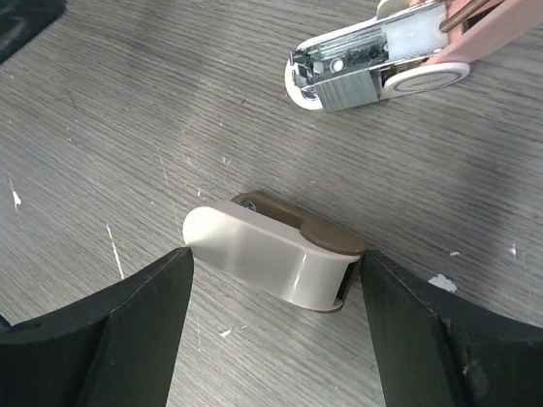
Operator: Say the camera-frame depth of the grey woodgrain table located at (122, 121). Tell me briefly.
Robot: I'd say 0.213 m.
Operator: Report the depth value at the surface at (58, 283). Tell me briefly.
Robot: Approximately 0.257 m.
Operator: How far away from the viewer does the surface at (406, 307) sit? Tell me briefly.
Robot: The depth is 0.094 m.
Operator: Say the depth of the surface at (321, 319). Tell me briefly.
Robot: 0.164 m, roughly.
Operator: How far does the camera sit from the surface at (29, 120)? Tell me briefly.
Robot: Maybe 0.256 m.
